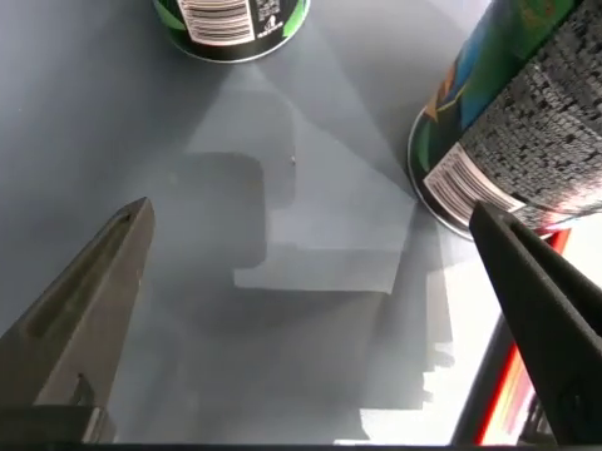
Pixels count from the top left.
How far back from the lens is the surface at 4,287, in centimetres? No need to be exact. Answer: 15
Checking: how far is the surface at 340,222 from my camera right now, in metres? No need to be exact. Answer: 0.16
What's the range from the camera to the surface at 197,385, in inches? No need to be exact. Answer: 6
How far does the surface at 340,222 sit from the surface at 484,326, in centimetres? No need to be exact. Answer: 6
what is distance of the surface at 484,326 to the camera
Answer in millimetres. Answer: 149
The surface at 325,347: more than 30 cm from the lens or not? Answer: no
